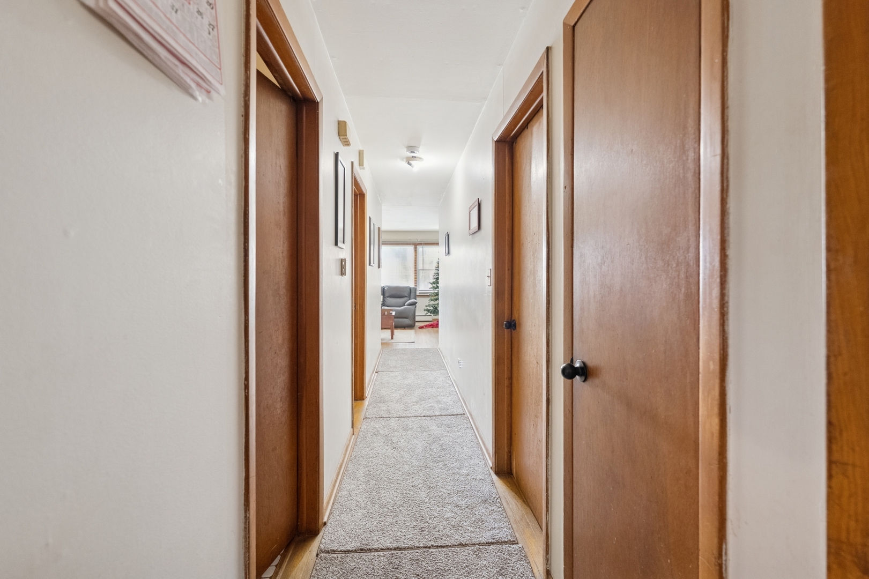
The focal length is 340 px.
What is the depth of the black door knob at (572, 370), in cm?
106.8
